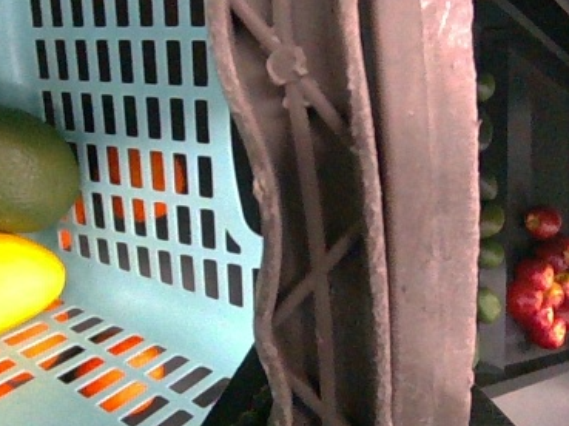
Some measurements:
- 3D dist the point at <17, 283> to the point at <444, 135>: 26.3 cm
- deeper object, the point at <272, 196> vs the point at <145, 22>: the point at <145, 22>
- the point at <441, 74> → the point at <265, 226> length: 2.6 cm
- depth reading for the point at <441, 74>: 7.0 cm
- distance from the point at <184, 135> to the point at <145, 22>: 5.5 cm
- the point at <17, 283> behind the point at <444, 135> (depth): 21.7 cm
